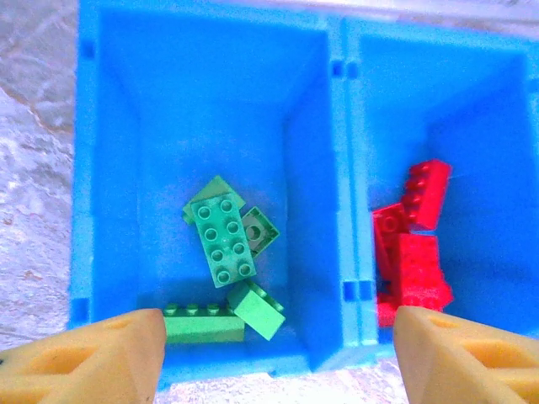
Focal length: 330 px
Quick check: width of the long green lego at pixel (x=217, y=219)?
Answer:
3.0 centimeters
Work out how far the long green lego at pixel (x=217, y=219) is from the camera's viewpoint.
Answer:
23.7 centimeters
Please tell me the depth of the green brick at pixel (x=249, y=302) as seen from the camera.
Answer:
22.1 centimeters
